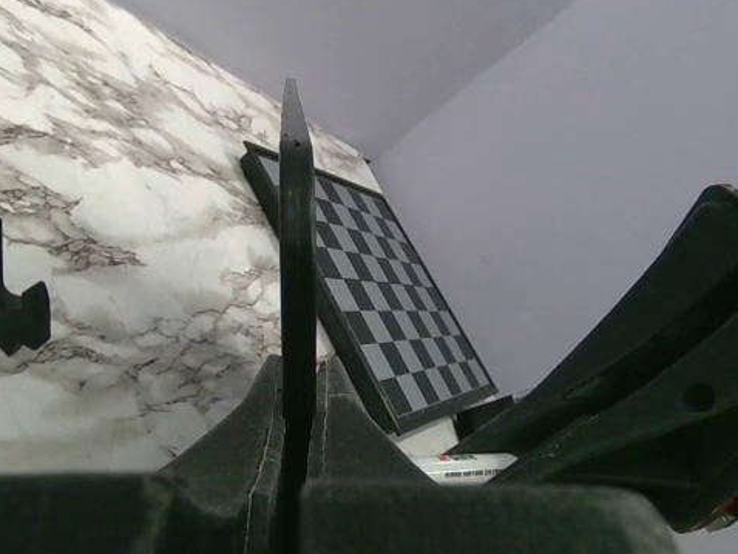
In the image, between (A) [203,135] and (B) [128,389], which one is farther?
(A) [203,135]

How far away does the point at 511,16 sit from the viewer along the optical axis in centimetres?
88.3

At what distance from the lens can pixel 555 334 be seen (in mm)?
840

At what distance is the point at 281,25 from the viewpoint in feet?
2.351

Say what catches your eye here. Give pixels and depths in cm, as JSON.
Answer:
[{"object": "board", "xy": [385, 286], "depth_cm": 66.9}]

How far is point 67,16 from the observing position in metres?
0.496

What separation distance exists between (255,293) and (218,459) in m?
0.409

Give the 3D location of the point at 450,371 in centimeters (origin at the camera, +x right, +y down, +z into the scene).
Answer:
(8.9, 10.5, 67.6)

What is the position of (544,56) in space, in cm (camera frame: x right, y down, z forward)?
(25.6, -32.4, 91.2)

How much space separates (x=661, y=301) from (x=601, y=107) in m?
0.749

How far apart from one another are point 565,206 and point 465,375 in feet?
1.006

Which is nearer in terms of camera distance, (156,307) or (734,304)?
(734,304)

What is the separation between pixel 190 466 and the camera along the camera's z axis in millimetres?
80

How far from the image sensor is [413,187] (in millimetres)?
993

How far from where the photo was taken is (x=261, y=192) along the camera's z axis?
0.585m

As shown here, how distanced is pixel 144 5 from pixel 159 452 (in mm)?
492

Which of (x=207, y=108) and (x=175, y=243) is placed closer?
(x=175, y=243)

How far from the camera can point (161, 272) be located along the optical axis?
40.5 centimetres
